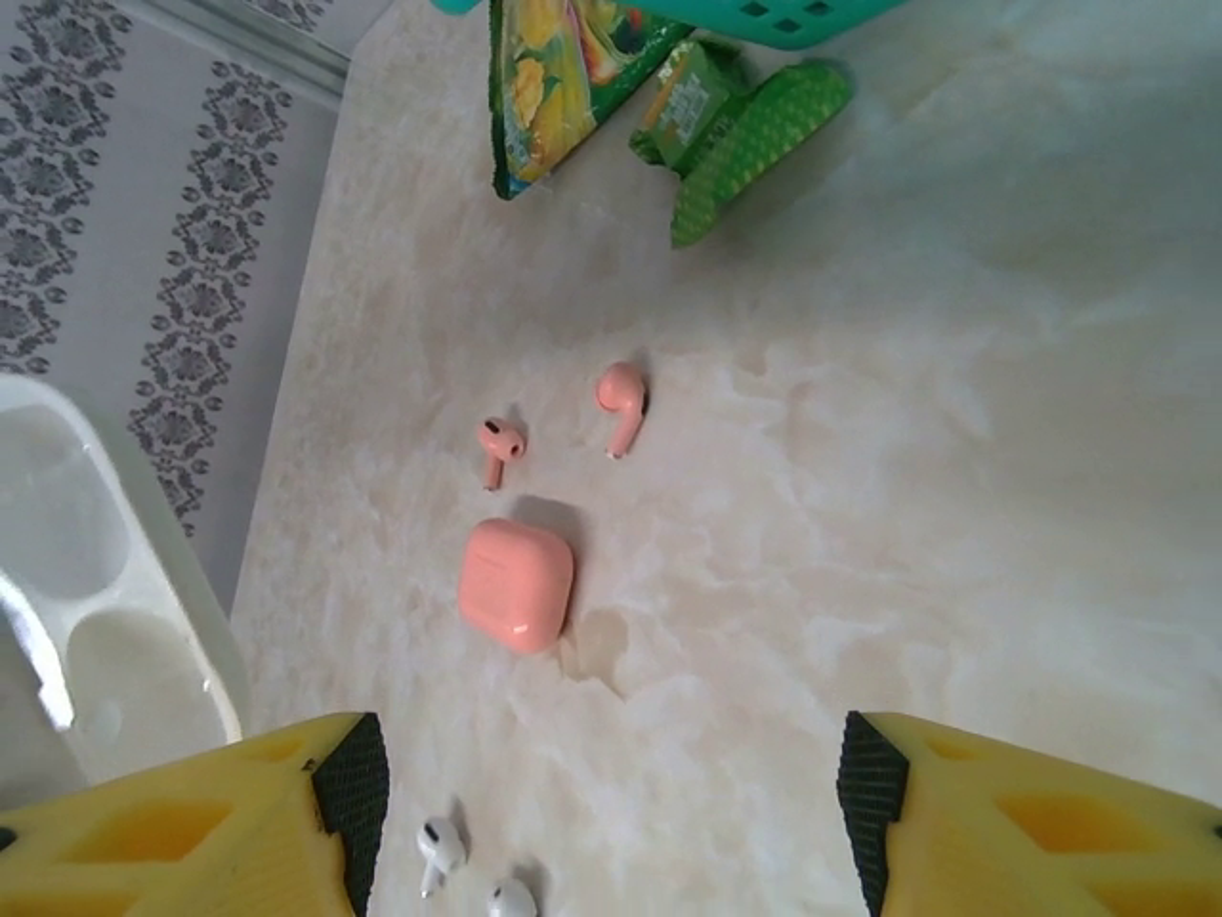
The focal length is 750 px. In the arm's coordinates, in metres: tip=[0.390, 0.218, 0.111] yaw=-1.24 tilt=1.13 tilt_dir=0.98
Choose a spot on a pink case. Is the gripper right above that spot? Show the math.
Pink case: at (518, 583)
Where the gripper would land: (995, 744)
Gap right in the image ≈ -0.148 m
Gap up in the image ≈ 0.054 m
Image right, in the arm's axes = (cos(yaw), sin(yaw)) = (cos(-1.24), sin(-1.24)) = (0.325, -0.946)
Image up, in the arm's axes = (-sin(yaw), cos(yaw)) = (0.946, 0.325)
Move = gap right * image right + gap up * image up = -0.148 * (0.325, -0.946) + 0.054 * (0.946, 0.325) = (0.003, 0.158) m
Goal = tip + move = (0.390, 0.218) + (0.003, 0.158) = (0.393, 0.376) m
Distance to move = sqrt(0.003^2 + 0.158^2) = 0.158 m
Lined up (within 0.02 m)? 0.158 >= 0.02, so no
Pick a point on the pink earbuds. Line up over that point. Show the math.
Pink earbuds: at (501, 446)
Where the gripper would land: (995, 744)
Gap right in the image ≈ -0.179 m
Gap up in the image ≈ 0.117 m
Image right, in the arm's axes = (cos(yaw), sin(yaw)) = (cos(-1.24), sin(-1.24)) = (0.325, -0.946)
Image up, in the arm's axes = (-sin(yaw), cos(yaw)) = (0.946, 0.325)
Move = gap right * image right + gap up * image up = -0.179 * (0.325, -0.946) + 0.117 * (0.946, 0.325) = (0.053, 0.207) m
Goal = tip + move = (0.390, 0.218) + (0.053, 0.207) = (0.443, 0.425) m
Distance to move = sqrt(0.053^2 + 0.207^2) = 0.214 m
Lined up before the move (within 0.02 m)? 0.214 >= 0.02, so no
